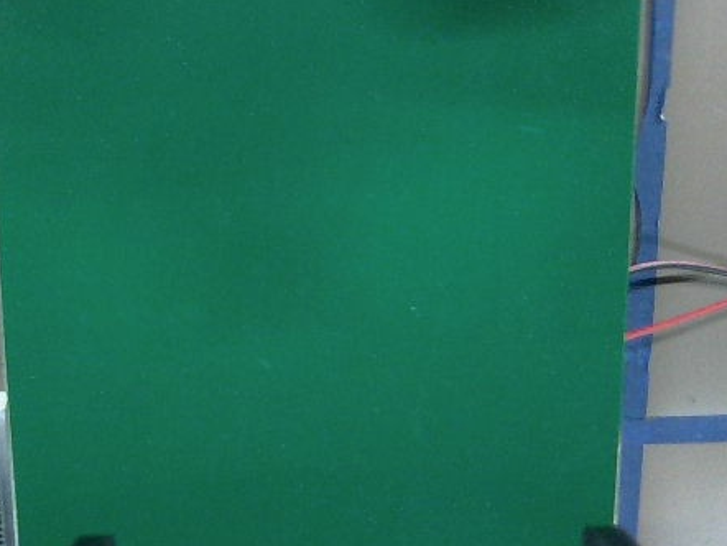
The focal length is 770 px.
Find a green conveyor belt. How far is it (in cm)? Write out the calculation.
Position in the image: (311, 117)
Edges: (2, 273), (624, 273)
Size in the image = 624 − 2 = 622 px
True size ≈ 14.6 cm
Depth = focal length × true size ÷ size in the image = 770 × 14.6 ÷ 622 = 18.1 cm
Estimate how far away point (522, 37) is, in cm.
17.7
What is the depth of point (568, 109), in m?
0.179
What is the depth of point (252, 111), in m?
0.176
